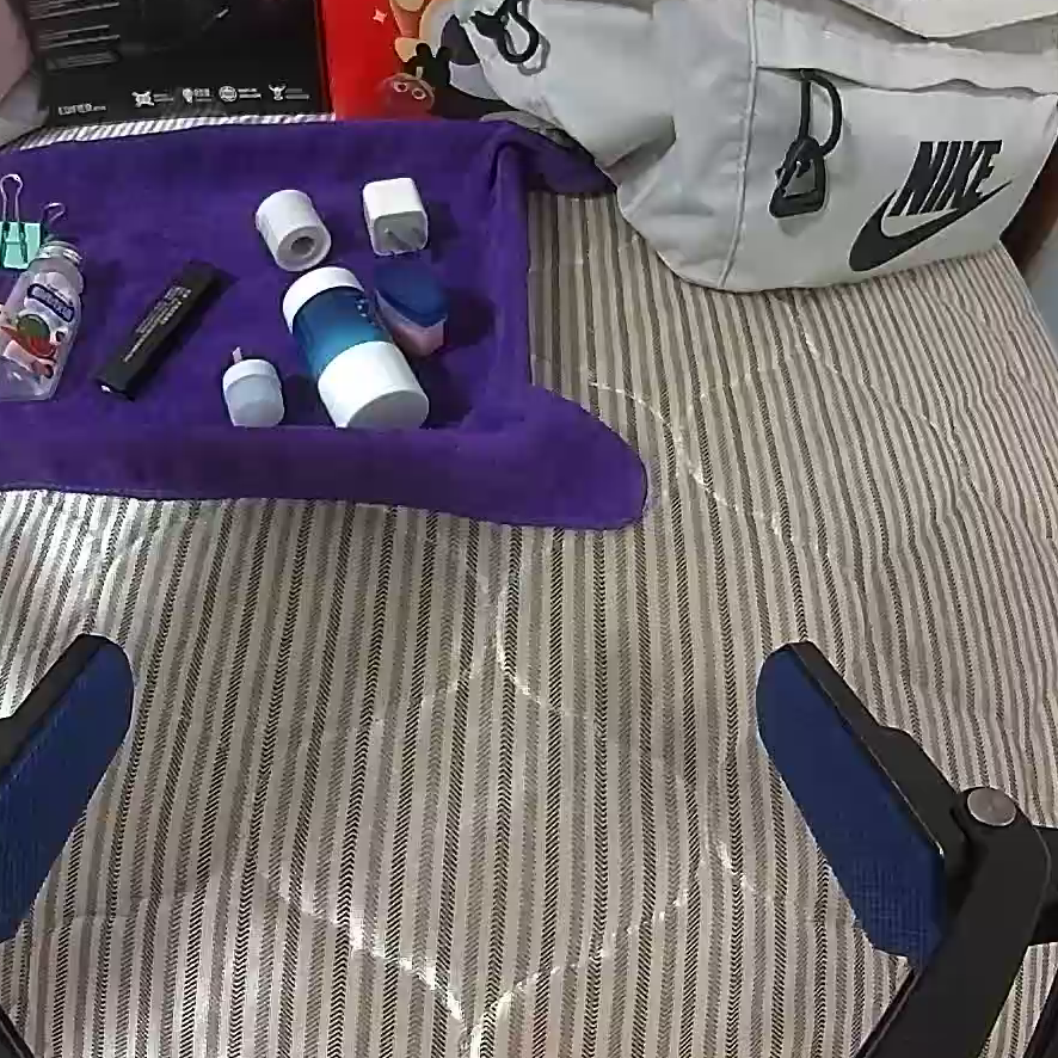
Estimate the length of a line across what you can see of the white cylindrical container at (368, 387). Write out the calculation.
Actual span ~ 3.3 cm
Edges: (312, 376), (388, 336)
Apparent span = sqrt((388 - 312)**2 + (376 - 336)**2) = 86 px
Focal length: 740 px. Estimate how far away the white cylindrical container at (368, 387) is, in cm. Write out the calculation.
Depth = focal length * actual span / apparent span = 740 * 3.3 / 86 = 28.4 cm
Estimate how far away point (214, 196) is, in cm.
38.3
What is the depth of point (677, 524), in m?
0.28
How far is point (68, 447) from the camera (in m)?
0.26
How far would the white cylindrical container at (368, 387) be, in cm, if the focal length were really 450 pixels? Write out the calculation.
Depth = focal length * actual span / apparent span = 450 * 3.3 / 86 = 17.3 cm
